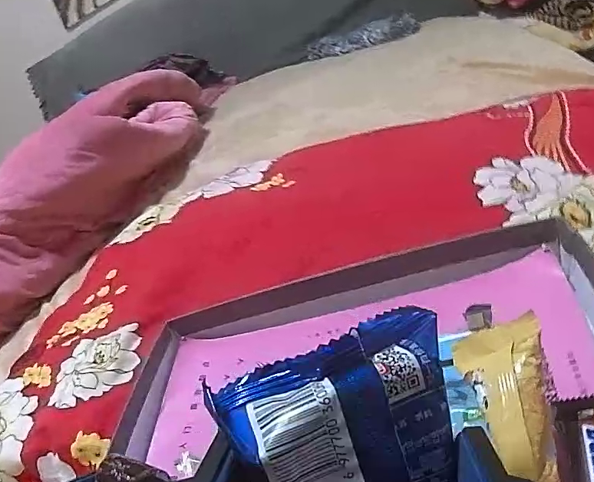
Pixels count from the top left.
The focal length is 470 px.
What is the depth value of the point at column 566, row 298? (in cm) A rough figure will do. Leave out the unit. 24
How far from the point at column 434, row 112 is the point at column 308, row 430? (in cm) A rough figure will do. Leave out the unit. 64
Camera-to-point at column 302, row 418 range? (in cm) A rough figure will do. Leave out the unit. 10
